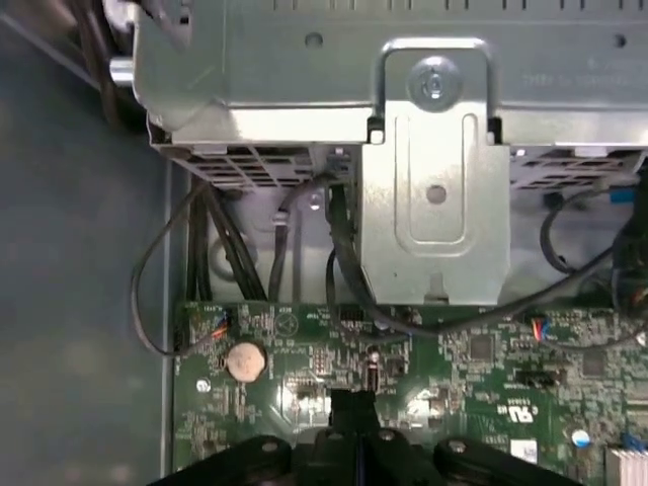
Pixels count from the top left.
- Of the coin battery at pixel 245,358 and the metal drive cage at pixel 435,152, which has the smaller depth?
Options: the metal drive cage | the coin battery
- the metal drive cage
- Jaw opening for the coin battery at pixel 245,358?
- 2.0 centimeters.
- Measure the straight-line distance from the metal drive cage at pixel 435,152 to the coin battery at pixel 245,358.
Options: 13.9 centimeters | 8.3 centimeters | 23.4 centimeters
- 13.9 centimeters
